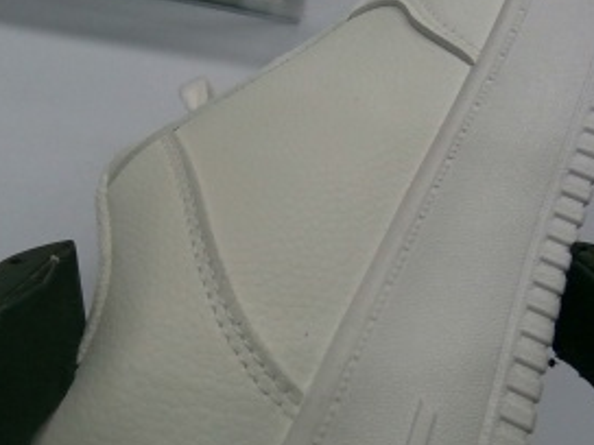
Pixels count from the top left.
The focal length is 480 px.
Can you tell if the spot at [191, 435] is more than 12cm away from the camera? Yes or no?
No
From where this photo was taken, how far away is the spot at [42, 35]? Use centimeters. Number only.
23.0
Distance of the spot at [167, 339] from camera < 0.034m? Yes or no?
No
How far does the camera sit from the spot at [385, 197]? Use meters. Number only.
0.080
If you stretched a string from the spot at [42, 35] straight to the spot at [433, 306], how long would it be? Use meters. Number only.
0.239
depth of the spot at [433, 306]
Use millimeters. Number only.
73
